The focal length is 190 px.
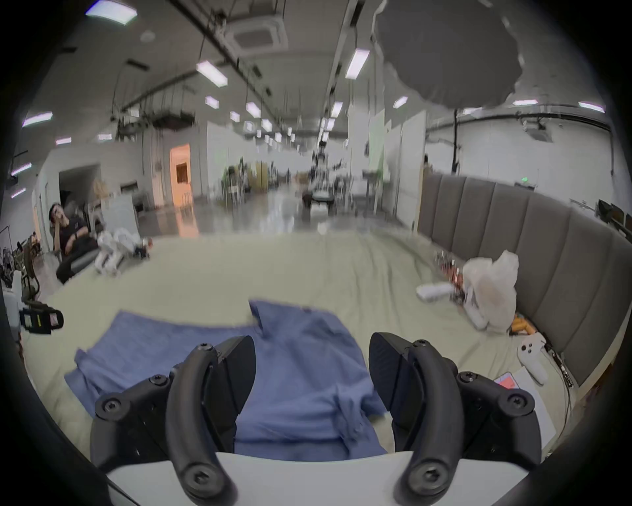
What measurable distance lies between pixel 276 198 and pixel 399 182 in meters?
3.58

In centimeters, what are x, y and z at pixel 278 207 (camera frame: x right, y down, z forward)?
(-90.5, -109.5, 429.2)

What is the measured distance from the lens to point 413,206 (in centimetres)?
240.8

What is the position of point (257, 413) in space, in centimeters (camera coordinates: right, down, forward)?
(-8.7, 23.6, 20.0)

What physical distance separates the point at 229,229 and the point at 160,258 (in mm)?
2451

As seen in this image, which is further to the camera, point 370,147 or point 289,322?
point 370,147

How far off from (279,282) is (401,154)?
3.28 meters

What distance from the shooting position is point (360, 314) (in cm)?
41.1

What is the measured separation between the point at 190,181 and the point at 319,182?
16.967 feet

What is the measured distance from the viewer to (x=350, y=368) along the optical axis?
10.29 inches

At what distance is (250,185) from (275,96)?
376.4 centimetres

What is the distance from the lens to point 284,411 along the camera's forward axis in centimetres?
20.8

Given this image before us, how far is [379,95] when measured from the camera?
13.892ft

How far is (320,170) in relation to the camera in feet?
12.03

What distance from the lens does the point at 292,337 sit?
1.075 feet

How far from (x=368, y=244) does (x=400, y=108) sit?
7577mm

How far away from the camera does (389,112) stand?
527.1cm

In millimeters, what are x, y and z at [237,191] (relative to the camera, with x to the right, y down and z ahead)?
(-2332, -1820, 5023)

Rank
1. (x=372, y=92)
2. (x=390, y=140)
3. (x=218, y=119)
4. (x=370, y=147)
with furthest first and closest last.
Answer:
(x=218, y=119) → (x=372, y=92) → (x=370, y=147) → (x=390, y=140)

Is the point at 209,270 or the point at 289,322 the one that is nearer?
the point at 289,322

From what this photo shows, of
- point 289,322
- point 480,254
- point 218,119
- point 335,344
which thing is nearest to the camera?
point 335,344

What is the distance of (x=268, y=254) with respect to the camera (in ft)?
2.32

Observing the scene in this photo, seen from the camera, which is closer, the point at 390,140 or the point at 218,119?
the point at 390,140
